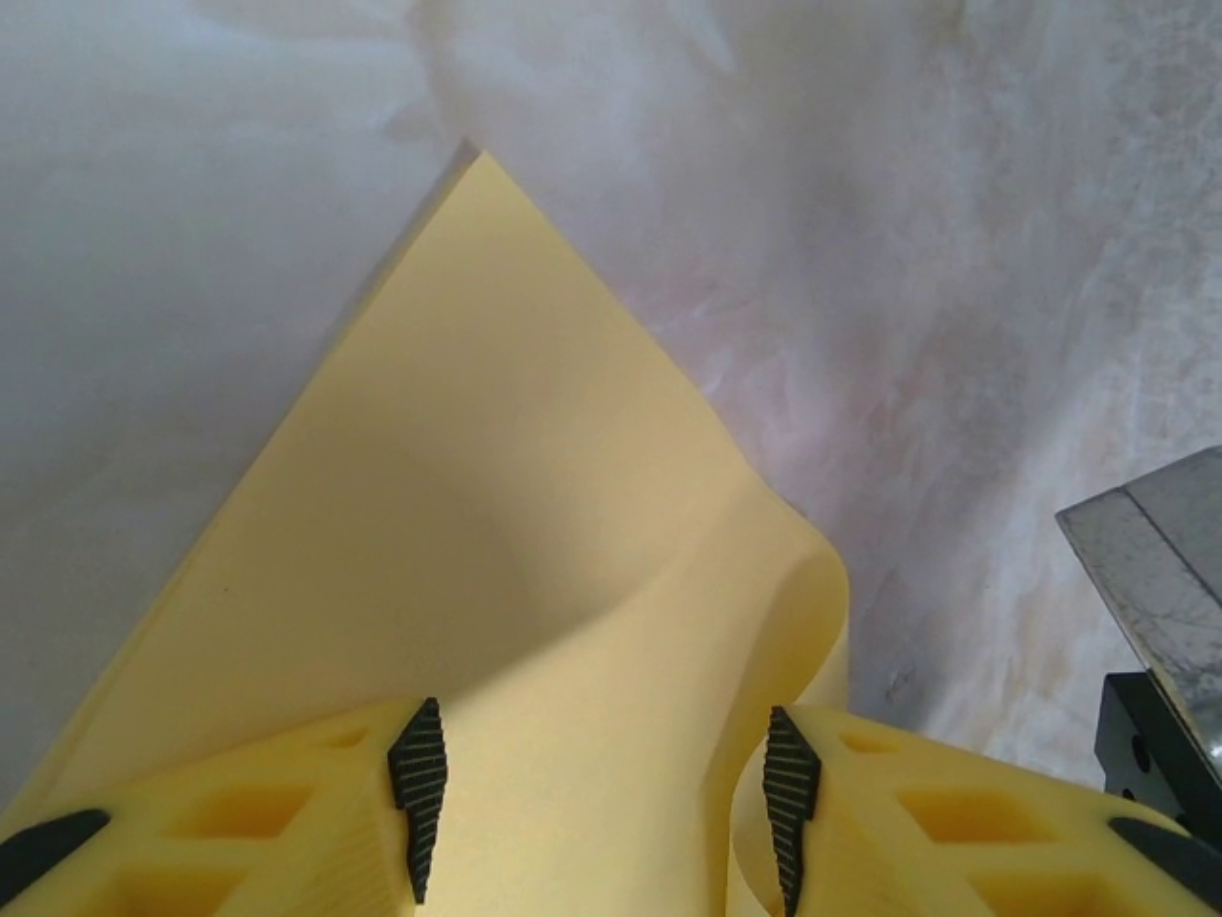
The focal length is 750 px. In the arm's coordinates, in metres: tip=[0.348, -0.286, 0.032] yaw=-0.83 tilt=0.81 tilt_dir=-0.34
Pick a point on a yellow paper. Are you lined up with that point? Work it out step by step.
Yellow paper: pixel (499, 516)
Going straight down, the gripper lands at: (522, 697)
Gap right in the image ≈ -0.003 m
Gap up in the image ≈ 0.026 m
Image right, in the arm's axes = (cos(yaw), sin(yaw)) = (cos(-0.83), sin(-0.83)) = (0.675, -0.738)
Image up, in the arm's axes = (-sin(yaw), cos(yaw)) = (0.738, 0.675)
Move = gap right * image right + gap up * image up = -0.003 * (0.675, -0.738) + 0.026 * (0.738, 0.675) = (0.017, 0.020) m
New position = tip + move = (0.348, -0.286) + (0.017, 0.020) = (0.365, -0.266) m
Distance to move = sqrt(0.017^2 + 0.020^2) = 0.026 m
Lined up (within 0.02 m)? 0.026 >= 0.02, so no
